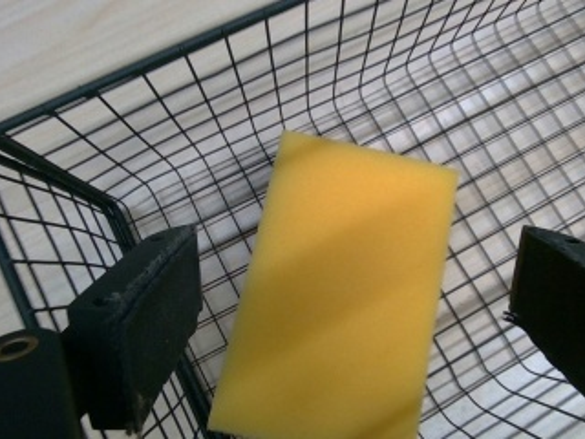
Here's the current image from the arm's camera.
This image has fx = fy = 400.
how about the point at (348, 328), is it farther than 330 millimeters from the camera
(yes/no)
No.

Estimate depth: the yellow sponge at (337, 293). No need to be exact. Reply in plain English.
137 millimeters or so.

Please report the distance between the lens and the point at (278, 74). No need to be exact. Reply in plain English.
About 190 millimeters from the camera.

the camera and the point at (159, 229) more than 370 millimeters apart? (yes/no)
No.

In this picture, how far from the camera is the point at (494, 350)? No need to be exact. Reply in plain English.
Close to 163 millimeters.

